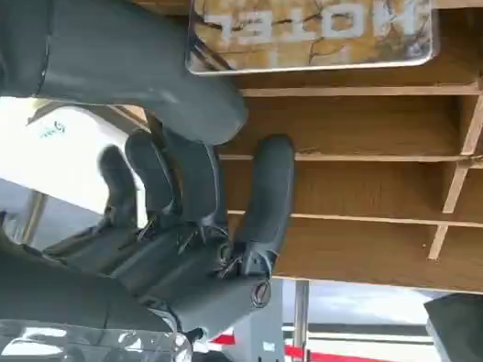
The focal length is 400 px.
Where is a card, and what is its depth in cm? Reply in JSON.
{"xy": [310, 24], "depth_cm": 9.3}
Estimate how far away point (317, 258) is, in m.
0.169
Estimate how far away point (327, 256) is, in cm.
16.8
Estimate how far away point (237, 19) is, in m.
0.097
